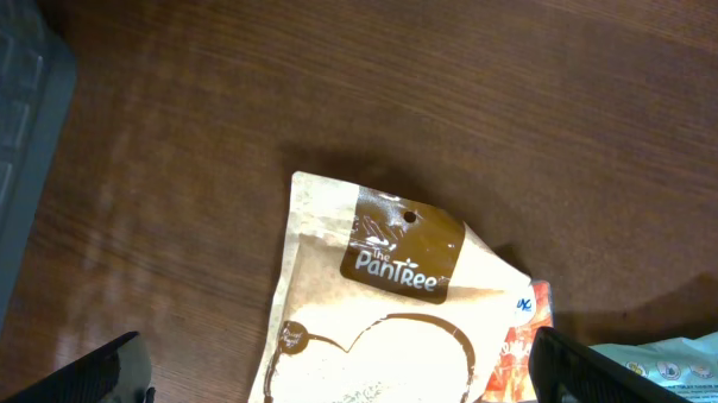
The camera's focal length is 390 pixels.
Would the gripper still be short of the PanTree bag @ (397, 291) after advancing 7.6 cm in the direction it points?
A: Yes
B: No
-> A
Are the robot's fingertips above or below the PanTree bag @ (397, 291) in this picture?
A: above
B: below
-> B
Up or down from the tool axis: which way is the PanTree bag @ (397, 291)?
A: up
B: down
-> B
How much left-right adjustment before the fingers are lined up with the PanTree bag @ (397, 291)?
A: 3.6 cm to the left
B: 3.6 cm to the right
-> B
